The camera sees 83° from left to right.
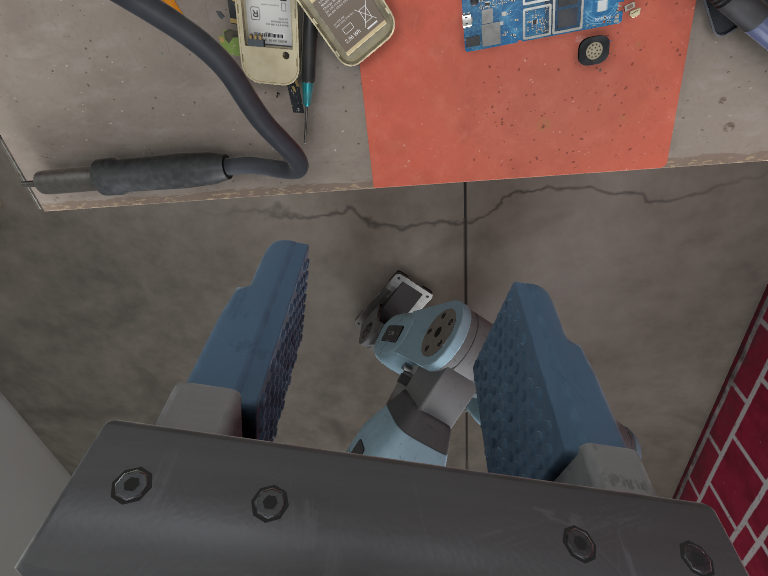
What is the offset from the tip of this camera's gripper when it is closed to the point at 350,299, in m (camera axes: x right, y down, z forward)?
(-0.102, 0.026, 1.126)

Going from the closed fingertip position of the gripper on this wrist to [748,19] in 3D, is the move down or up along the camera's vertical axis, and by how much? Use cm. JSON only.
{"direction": "up", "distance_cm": 17.1}

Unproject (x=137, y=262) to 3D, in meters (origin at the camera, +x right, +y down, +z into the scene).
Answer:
(-0.713, -0.074, 1.257)

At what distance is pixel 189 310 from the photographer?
133.9 cm

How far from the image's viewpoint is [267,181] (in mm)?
376

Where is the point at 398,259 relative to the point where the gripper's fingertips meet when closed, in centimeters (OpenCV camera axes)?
(3.4, -8.4, 103.7)

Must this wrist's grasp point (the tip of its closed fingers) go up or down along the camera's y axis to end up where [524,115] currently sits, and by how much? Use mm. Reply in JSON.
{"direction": "up", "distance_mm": 136}

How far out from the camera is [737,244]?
1054 millimetres

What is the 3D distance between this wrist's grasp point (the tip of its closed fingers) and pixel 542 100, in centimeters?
26.1

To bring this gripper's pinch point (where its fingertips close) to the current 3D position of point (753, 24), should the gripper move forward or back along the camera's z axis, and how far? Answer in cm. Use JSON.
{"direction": "forward", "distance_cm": 13.5}

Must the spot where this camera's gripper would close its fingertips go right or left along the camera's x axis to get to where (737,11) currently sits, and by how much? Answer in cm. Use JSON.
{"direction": "right", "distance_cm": 21.0}

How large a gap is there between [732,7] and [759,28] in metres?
0.02

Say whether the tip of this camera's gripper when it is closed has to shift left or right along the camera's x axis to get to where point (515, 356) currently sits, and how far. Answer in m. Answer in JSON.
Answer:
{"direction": "right", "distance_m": 0.029}

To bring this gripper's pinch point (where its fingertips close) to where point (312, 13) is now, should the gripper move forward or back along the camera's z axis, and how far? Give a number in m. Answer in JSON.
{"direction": "forward", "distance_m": 0.163}

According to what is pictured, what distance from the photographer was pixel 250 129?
0.35m

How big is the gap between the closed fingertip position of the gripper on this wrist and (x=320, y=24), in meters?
0.26

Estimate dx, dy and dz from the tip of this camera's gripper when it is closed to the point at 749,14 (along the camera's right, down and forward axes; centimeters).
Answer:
(21.6, -17.3, 13.2)

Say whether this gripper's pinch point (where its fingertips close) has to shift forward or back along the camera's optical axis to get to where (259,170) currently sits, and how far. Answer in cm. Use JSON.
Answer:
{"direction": "forward", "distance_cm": 21.7}
